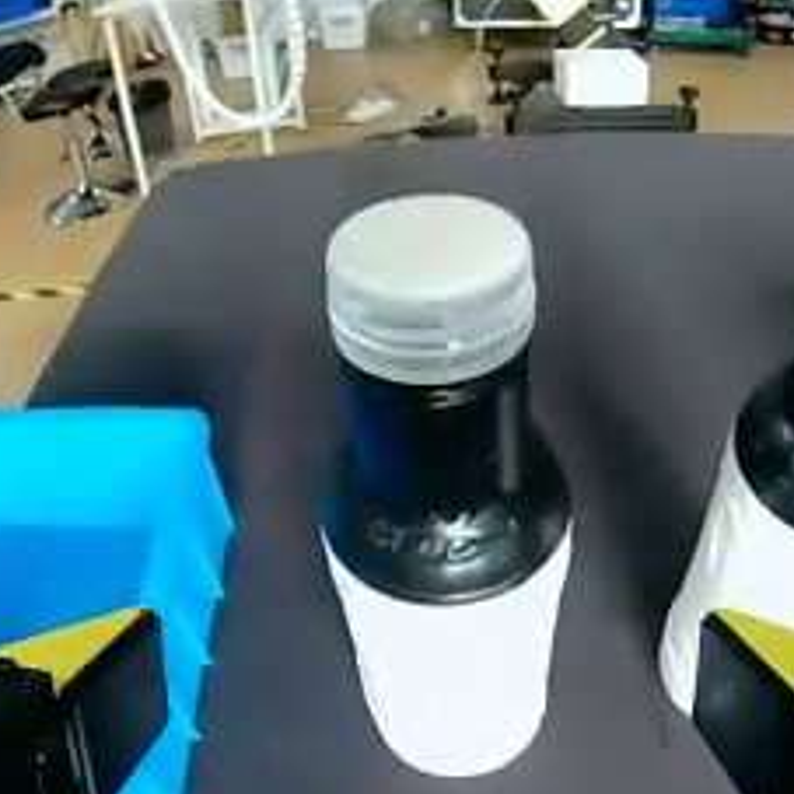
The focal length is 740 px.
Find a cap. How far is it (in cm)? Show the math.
Pixel: (428, 278)
Opposite edges: (327, 290), (533, 290)
Span in the image = 533 - 327 = 206 px
True span ≈ 3.7 cm
Depth = focal length × true span / span in the image = 740 × 3.7 / 206 = 13.3 cm
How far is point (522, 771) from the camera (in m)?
0.237
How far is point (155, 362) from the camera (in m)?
0.431
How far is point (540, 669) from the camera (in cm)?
21.4
